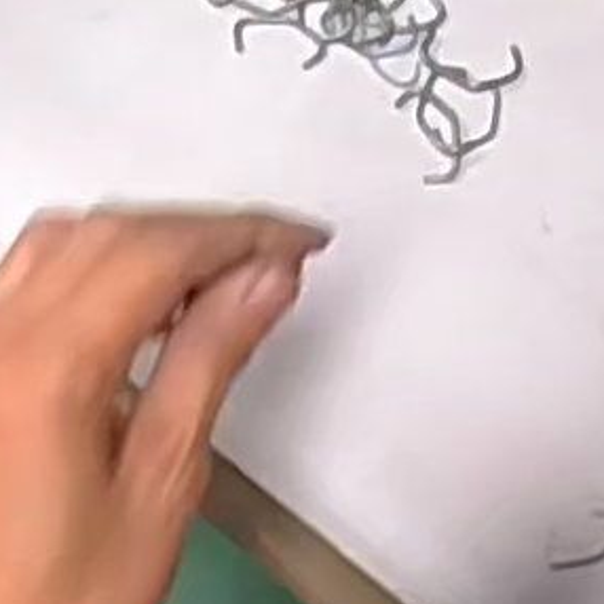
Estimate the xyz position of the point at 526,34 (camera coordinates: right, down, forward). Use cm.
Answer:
(7.7, -9.1, 47.2)

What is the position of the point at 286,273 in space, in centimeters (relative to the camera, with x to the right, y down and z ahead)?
(-0.4, -0.7, 32.3)

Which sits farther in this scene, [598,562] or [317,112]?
[317,112]

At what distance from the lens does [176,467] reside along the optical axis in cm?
30.9

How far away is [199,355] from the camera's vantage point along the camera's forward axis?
1.042ft

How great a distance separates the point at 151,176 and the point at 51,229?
0.133 meters

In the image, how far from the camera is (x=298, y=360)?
1.435 feet

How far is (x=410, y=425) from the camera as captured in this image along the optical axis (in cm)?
42.9

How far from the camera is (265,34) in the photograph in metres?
0.479

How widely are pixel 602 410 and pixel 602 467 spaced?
0.018m

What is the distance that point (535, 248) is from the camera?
1.469 feet

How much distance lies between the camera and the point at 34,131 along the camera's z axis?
473mm

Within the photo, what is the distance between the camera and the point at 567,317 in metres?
0.439

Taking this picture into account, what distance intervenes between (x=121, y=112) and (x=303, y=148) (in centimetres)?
6.2

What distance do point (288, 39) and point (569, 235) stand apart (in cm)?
11.8

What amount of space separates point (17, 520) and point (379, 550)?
0.489 ft

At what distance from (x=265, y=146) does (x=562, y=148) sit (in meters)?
0.099

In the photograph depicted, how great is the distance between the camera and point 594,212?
1.479 ft

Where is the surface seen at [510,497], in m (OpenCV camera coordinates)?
(0.062, 0.058, 0.421)

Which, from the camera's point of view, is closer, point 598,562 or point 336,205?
point 598,562
